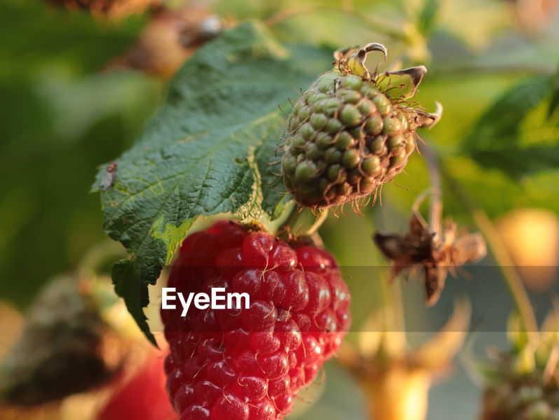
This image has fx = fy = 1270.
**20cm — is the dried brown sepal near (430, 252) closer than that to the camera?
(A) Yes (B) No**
A

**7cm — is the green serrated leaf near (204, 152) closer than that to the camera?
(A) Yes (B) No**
B

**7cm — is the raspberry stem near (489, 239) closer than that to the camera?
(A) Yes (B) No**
B

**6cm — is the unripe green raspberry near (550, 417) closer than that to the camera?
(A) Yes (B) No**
B

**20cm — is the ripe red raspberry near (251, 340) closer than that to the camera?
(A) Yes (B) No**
A

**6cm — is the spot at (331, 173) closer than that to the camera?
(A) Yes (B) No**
B

